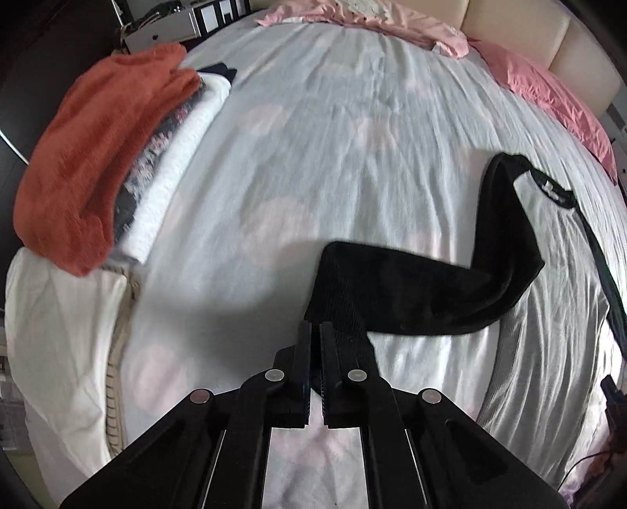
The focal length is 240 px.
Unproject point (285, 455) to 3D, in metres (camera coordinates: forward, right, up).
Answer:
(0.153, -0.024, -0.158)

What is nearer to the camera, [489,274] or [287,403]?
[287,403]

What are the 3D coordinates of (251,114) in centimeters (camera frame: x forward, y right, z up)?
(28.1, -8.7, 21.2)

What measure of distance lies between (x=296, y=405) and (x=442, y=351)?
166 mm

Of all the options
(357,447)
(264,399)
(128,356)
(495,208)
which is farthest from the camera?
(495,208)

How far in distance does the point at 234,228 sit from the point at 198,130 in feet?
0.526

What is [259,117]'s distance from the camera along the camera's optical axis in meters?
0.278

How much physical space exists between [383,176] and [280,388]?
0.234 metres

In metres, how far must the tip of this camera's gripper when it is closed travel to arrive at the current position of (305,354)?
0.039

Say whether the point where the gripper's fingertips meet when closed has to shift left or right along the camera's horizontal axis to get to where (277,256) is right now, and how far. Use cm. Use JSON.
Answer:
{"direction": "left", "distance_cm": 3.2}

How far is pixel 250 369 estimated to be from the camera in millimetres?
179

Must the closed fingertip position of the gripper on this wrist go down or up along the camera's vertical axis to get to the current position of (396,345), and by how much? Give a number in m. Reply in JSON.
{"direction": "down", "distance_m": 0.031}

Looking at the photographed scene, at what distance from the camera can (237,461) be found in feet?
0.136

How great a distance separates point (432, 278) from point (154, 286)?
0.262 metres

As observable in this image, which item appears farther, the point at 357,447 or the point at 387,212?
the point at 387,212

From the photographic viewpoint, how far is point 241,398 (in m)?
0.065

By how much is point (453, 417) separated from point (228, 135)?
0.340 m

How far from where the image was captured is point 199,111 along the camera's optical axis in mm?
245

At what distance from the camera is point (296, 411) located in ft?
0.218

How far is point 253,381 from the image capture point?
74 millimetres

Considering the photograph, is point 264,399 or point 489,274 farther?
point 489,274

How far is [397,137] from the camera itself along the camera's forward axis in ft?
0.865

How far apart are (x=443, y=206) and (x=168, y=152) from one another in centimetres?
31.4

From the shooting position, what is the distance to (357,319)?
18.5cm

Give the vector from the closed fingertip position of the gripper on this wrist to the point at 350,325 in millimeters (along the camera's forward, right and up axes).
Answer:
(51, 28, -12)

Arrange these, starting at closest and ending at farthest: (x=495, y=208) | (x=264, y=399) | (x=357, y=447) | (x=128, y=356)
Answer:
(x=264, y=399), (x=357, y=447), (x=128, y=356), (x=495, y=208)

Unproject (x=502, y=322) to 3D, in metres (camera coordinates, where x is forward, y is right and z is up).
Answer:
(0.186, 0.193, -0.058)
